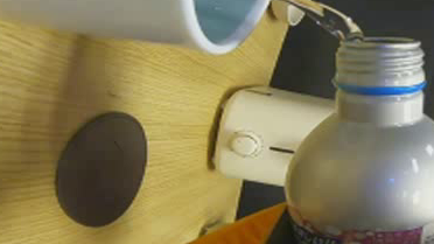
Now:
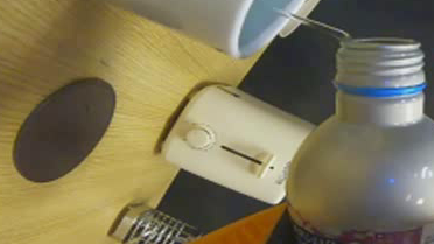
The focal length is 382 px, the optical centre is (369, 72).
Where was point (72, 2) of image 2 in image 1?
[48, 43]
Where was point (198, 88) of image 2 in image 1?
[228, 95]
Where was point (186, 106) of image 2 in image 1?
[221, 117]
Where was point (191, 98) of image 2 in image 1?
[224, 107]
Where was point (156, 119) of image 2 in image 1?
[196, 137]
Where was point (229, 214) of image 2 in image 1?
hidden
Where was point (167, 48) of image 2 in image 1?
[175, 64]
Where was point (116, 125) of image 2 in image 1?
[155, 152]
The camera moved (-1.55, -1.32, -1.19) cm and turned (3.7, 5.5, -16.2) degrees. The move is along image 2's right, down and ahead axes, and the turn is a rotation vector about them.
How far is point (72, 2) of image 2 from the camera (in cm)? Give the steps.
In image 1: (48, 43)
Lens distortion: too large to triangulate
Estimated depth ~ 14.0 cm
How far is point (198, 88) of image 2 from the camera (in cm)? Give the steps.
In image 1: (228, 95)
Lens distortion: too large to triangulate
Estimated depth ~ 48.7 cm
